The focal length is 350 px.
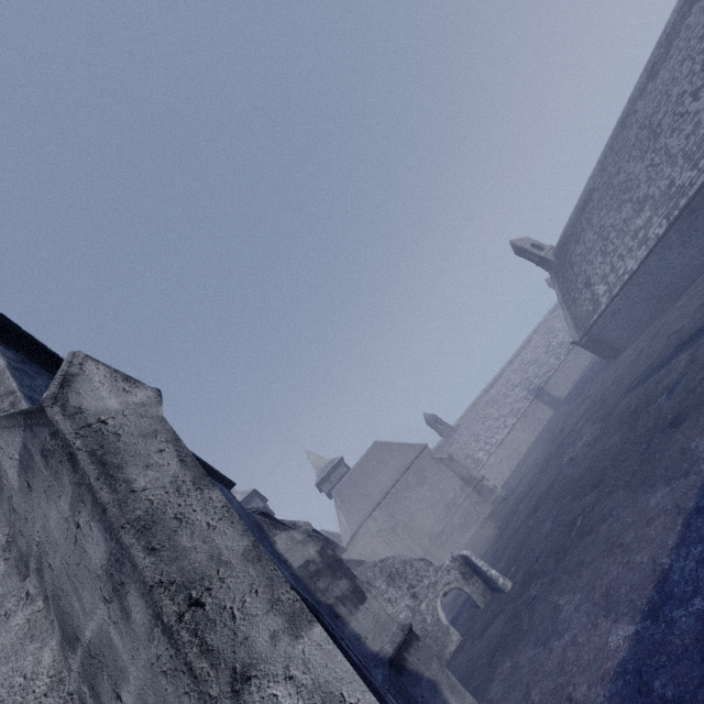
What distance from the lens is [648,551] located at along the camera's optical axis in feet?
21.8

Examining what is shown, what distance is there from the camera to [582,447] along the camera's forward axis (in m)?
17.4

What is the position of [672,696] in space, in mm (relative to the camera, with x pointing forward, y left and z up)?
(4227, -3850, -4141)

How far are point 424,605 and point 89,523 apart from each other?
16087 millimetres

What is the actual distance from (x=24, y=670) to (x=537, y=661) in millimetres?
9303

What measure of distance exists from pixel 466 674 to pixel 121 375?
44.4 ft

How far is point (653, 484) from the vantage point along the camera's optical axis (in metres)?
8.24

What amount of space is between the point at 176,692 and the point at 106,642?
61 centimetres

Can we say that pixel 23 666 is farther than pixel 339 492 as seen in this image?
No

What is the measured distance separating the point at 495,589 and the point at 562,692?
28.5ft

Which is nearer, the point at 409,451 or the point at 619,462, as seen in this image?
the point at 619,462

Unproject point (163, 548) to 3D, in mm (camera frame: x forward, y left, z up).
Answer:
(1574, 844, -878)

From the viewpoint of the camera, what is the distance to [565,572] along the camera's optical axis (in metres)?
9.26

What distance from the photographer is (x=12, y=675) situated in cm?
208

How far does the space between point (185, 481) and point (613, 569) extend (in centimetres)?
917

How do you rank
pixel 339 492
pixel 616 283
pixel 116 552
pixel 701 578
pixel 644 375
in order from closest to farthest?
pixel 116 552 < pixel 701 578 < pixel 644 375 < pixel 616 283 < pixel 339 492

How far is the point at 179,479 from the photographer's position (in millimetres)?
1916

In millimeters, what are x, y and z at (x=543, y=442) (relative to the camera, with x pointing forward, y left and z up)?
(32500, -17723, -8379)

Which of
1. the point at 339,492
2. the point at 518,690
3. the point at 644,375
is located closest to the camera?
the point at 518,690

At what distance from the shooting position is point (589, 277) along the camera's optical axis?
2742cm

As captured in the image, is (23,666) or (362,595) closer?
(23,666)

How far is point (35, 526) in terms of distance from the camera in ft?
7.25

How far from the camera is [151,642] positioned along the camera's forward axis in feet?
4.83
